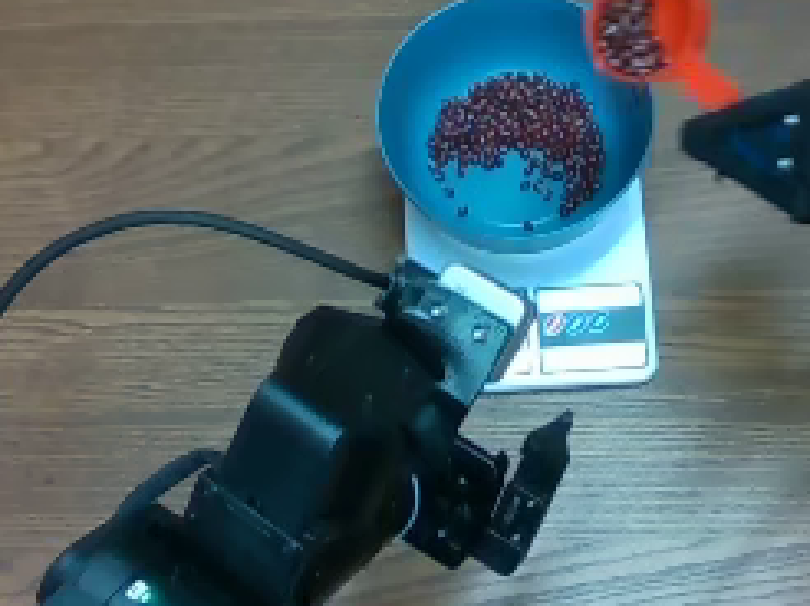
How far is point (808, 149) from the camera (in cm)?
73.8
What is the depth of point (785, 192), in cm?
74.2
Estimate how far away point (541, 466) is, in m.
0.67
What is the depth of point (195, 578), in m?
0.54
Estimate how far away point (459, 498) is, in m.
0.66
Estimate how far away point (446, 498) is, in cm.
66.1
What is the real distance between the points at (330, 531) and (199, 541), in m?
0.05
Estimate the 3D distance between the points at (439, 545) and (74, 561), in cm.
18.5
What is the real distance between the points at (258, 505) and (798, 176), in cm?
33.4
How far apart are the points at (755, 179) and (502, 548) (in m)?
0.23
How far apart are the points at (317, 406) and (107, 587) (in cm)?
9.6
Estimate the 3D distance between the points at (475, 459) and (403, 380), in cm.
10.2
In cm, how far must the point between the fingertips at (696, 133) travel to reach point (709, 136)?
1.1
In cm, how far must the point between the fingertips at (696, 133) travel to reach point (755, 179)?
4.5
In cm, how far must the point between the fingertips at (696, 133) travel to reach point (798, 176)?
6.8
